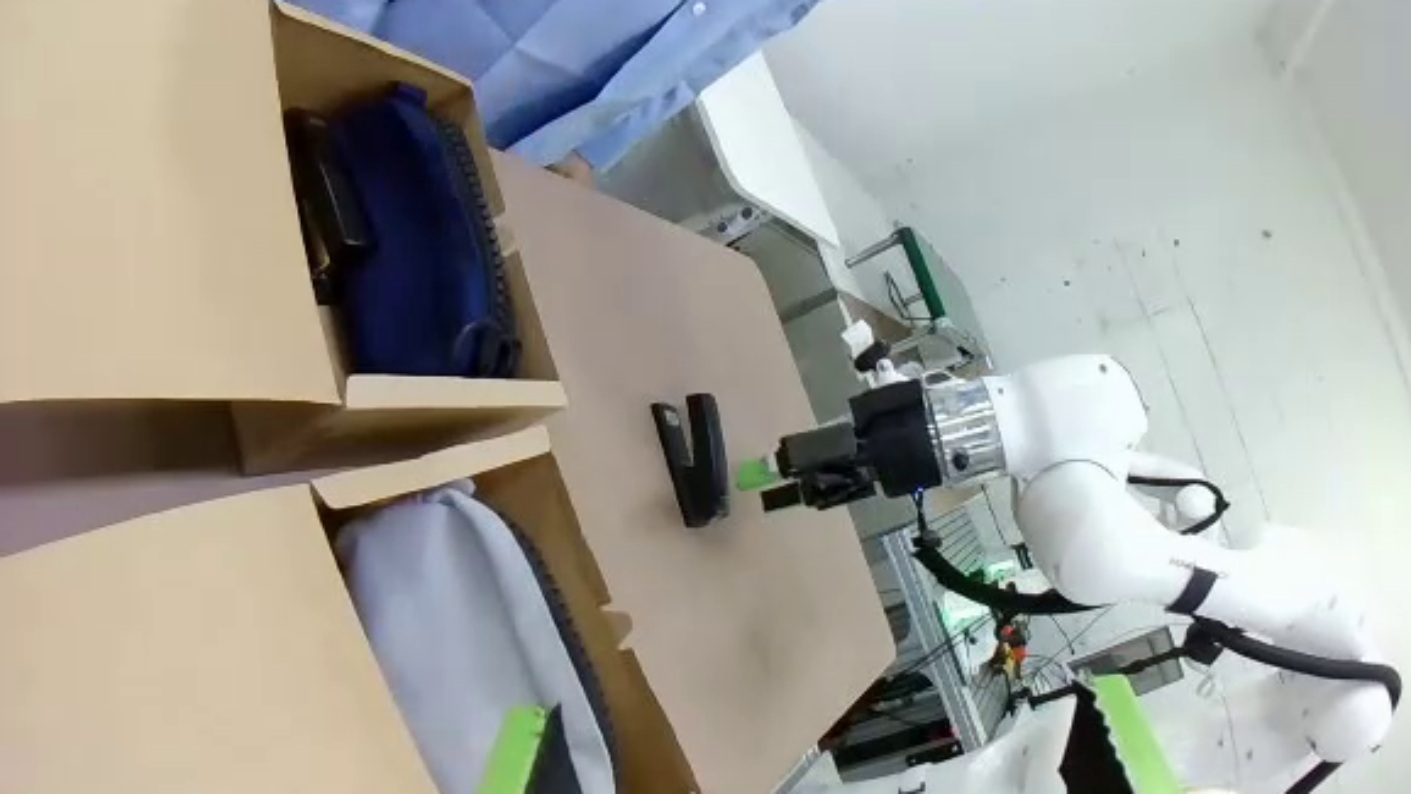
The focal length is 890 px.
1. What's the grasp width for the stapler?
Roughly 55 mm.
